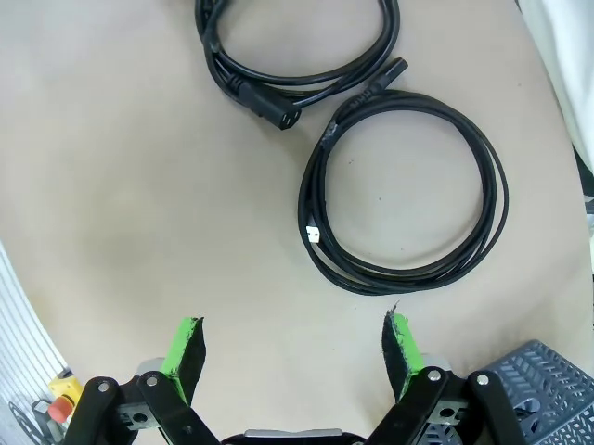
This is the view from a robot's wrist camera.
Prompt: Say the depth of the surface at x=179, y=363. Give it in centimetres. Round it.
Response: about 10 centimetres

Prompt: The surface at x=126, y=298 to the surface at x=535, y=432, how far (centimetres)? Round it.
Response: about 38 centimetres

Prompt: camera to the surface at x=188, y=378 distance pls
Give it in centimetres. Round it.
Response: about 11 centimetres

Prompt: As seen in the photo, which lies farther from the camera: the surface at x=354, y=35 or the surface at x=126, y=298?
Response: the surface at x=126, y=298

